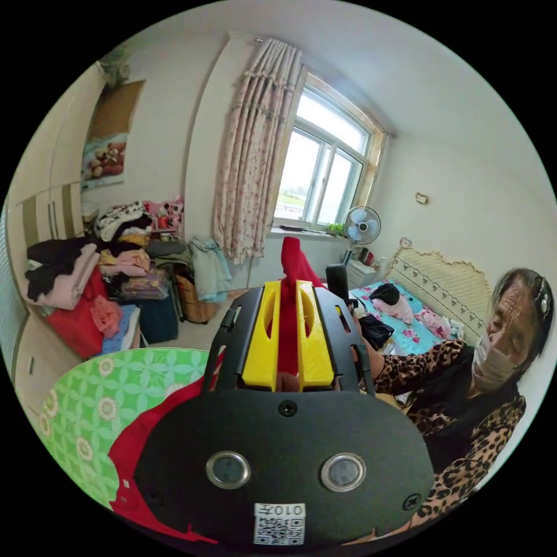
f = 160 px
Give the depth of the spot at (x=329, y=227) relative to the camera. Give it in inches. 102.7 in
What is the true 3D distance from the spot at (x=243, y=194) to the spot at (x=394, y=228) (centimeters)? 263.2 cm
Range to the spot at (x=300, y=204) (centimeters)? 233.0 cm
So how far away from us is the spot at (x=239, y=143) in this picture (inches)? 44.1 in
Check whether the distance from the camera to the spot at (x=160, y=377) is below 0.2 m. No
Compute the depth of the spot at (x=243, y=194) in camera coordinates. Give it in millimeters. 1433 mm
